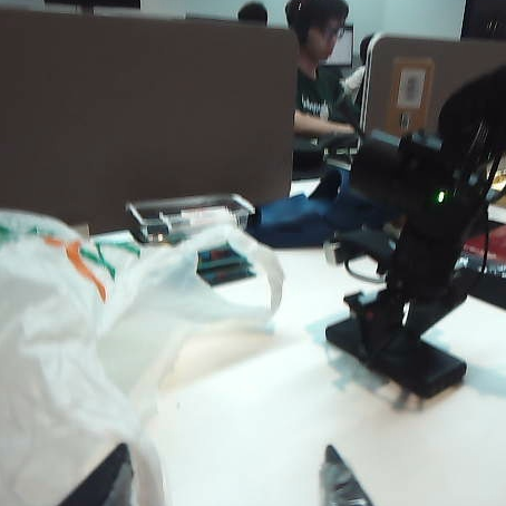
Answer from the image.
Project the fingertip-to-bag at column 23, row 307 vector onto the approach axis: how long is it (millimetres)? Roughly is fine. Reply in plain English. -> About 214 millimeters, forward only.
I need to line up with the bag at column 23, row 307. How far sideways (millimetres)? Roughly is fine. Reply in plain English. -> Best guess: 159 millimeters to the left.
